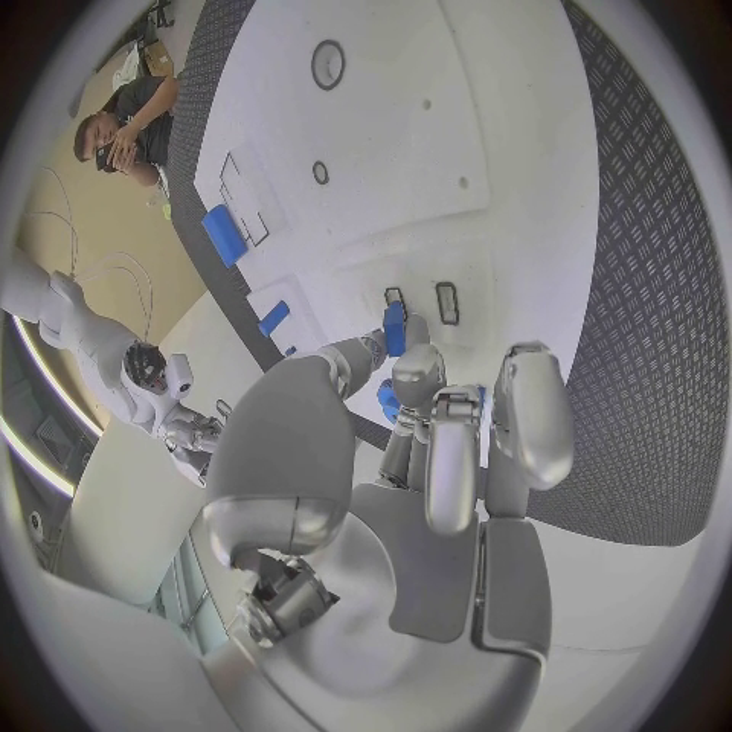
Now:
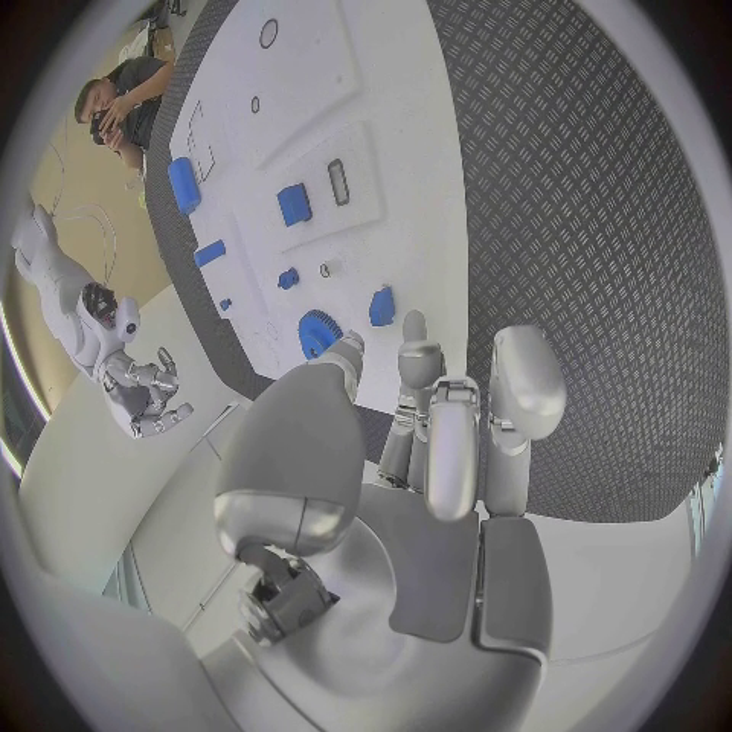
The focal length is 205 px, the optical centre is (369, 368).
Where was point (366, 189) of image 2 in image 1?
[480, 320]
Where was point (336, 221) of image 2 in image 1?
[439, 336]
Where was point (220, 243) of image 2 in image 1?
[282, 304]
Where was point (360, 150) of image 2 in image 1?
[480, 279]
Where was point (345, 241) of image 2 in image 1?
[443, 346]
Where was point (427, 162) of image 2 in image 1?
[550, 311]
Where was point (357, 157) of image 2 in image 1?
[475, 286]
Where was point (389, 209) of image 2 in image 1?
[500, 339]
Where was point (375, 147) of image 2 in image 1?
[497, 277]
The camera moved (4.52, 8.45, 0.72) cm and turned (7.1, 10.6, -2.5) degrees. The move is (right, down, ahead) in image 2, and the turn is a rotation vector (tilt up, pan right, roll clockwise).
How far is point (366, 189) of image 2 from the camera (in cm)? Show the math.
In image 1: (480, 320)
Lens distortion: too large to triangulate
Estimated depth ≈ 11.1 cm
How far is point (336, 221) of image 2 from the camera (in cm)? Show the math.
In image 1: (439, 336)
Lens distortion: too large to triangulate
Estimated depth ≈ 13.2 cm
